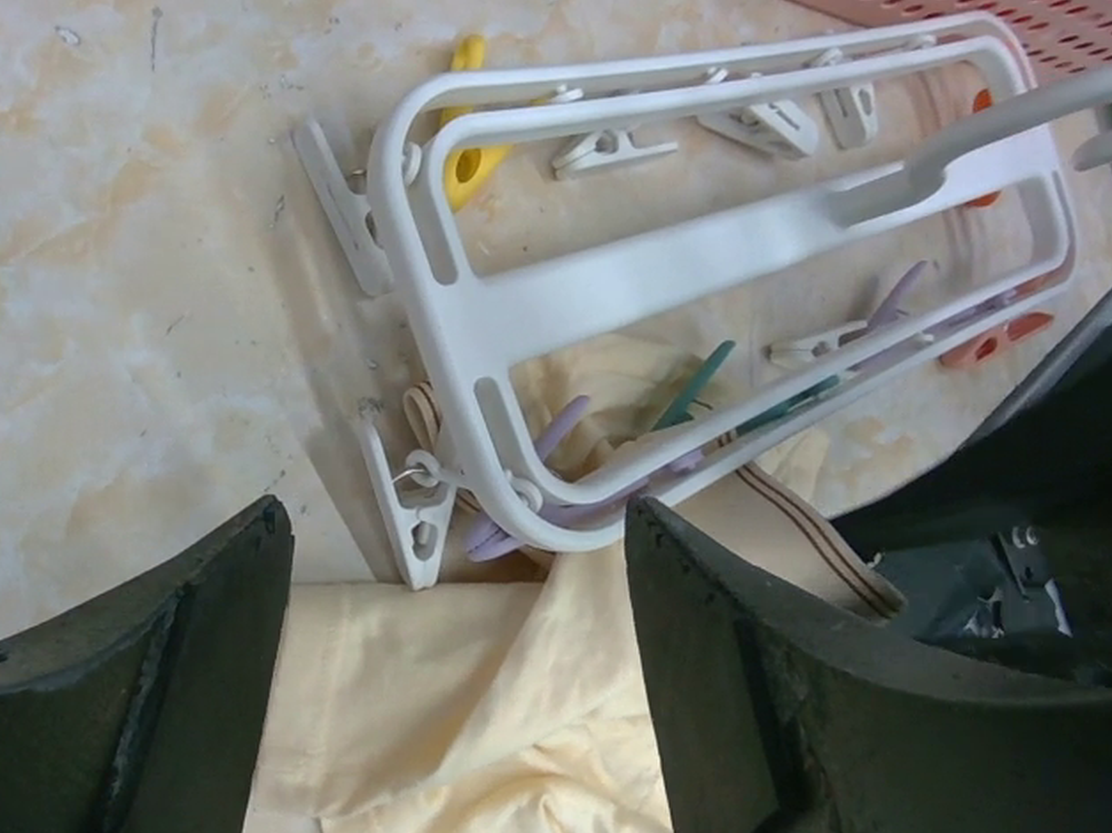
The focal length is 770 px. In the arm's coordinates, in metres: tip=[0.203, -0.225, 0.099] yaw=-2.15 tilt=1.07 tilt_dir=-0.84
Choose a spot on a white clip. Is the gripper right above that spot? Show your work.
White clip: at (861, 124)
Going straight down, the gripper lands at: (330, 521)
Gap right in the image ≈ 0.238 m
Gap up in the image ≈ 0.178 m
Image right, in the arm's axes = (cos(yaw), sin(yaw)) = (cos(-2.15), sin(-2.15)) = (-0.547, -0.837)
Image up, in the arm's axes = (-sin(yaw), cos(yaw)) = (0.837, -0.547)
Move = gap right × image right + gap up × image up = 0.238 × (-0.547, -0.837) + 0.178 × (0.837, -0.547) = (0.019, -0.297) m
Target = tip + move = (0.203, -0.225) + (0.019, -0.297) = (0.222, -0.522) m
Distance to move = √(0.019² + (-0.297)²) = 0.298 m
Lined up (within 0.02 m)? 0.298 ≥ 0.02, so no
